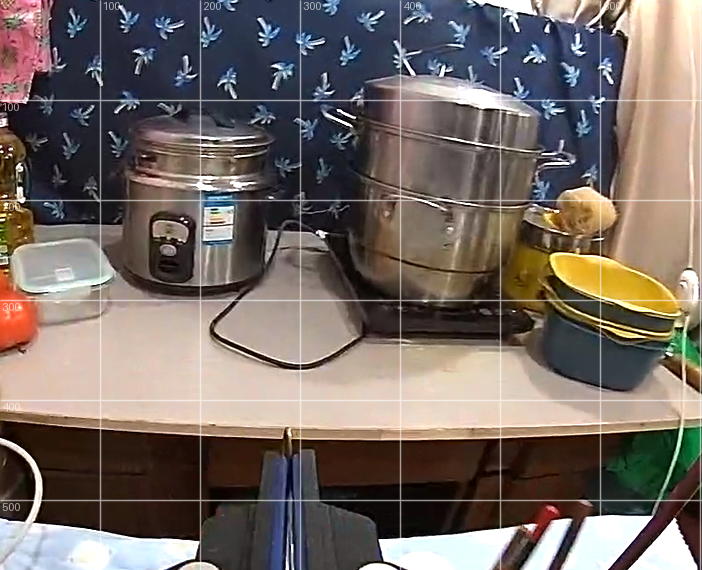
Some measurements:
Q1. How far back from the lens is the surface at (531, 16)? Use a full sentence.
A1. The distance between the lens and the surface at (531, 16) is 1.024 meters.

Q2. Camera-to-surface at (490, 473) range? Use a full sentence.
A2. In this image, the depth of the surface at (490, 473) is roughly 0.875 meters.

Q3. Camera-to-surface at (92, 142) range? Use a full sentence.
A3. Measured from the camera, the surface at (92, 142) is 1.007 meters away.

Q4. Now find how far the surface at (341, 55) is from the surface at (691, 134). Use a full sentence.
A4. The Euclidean distance from the surface at (691, 134) to the surface at (341, 55) measures 0.717 meters.

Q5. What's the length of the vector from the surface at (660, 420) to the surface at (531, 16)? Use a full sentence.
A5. The direct distance between the surface at (660, 420) and the surface at (531, 16) works out to 0.805 meters.

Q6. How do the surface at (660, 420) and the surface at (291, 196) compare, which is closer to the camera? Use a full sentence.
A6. The nearer to the camera, of the surface at (660, 420) and the surface at (291, 196), is the surface at (660, 420).

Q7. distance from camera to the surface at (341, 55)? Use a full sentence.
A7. Measured from the camera, the surface at (341, 55) is 1.005 meters away.

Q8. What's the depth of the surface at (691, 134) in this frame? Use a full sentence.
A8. From the viewpoint of this photo, the surface at (691, 134) is 0.956 meters away.

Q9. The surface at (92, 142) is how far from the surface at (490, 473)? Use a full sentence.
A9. The real-world distance between the surface at (490, 473) and the surface at (92, 142) is approximately 0.965 meters.

